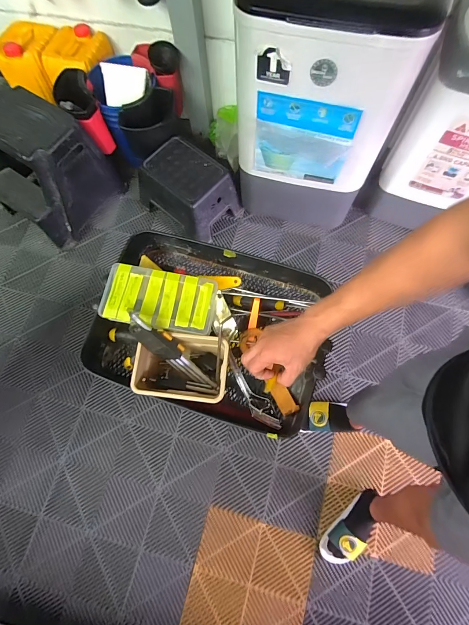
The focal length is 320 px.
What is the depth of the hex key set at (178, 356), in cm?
58.3
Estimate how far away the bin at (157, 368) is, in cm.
60.2
